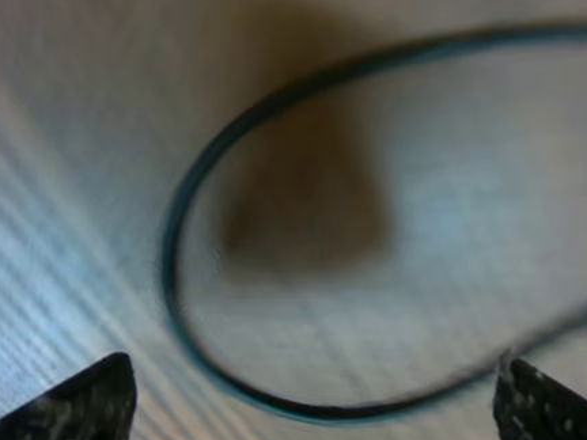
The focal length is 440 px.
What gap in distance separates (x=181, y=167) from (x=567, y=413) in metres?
0.103

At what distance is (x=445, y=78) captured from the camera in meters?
0.120

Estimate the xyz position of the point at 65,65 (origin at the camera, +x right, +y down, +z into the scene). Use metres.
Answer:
(-0.056, -0.038, 0.112)

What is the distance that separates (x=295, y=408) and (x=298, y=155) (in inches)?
3.52

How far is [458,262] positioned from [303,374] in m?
0.064

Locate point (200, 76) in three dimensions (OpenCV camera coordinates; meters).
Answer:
(-0.024, -0.037, 0.115)

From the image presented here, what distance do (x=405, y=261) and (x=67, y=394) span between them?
0.323 feet

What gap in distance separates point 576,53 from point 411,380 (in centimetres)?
11.7

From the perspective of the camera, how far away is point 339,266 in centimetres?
13.7

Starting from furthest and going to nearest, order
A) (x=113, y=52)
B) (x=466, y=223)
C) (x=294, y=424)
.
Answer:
(x=294, y=424)
(x=466, y=223)
(x=113, y=52)

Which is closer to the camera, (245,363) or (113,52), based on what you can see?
(113,52)

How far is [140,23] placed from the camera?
0.110 meters

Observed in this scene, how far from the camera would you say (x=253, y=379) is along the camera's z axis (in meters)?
0.149

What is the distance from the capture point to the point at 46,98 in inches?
4.51

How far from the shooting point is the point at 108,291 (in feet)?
0.438

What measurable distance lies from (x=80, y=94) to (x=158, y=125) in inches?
0.78

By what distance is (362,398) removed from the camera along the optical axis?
0.510 feet

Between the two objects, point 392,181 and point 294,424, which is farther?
point 294,424

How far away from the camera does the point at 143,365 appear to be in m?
0.143

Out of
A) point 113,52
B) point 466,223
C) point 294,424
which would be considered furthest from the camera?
point 294,424

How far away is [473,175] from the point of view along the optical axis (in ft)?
0.429

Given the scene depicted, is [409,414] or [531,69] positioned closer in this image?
[531,69]

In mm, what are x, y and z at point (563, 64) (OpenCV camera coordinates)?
(77, -45, 121)
